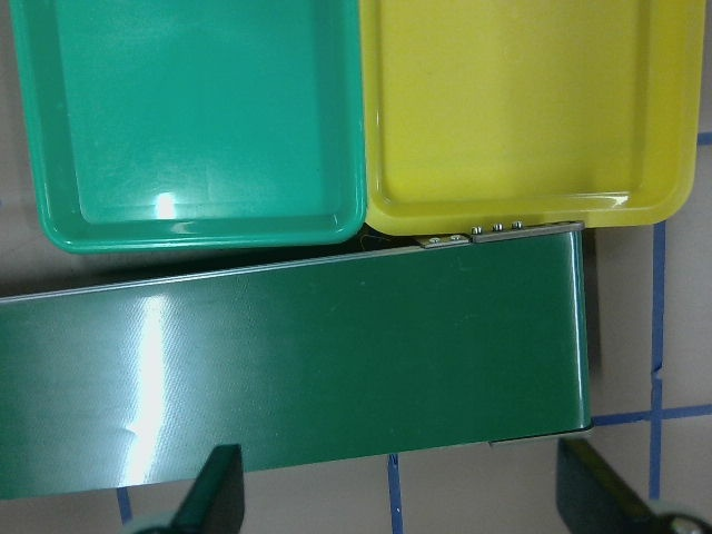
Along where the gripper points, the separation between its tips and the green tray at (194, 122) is 26.2 cm.
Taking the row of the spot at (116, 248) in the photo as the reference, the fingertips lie below it.
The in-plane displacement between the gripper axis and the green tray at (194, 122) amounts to 14.1 cm left and 14.3 cm up.
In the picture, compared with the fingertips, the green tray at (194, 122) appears higher.
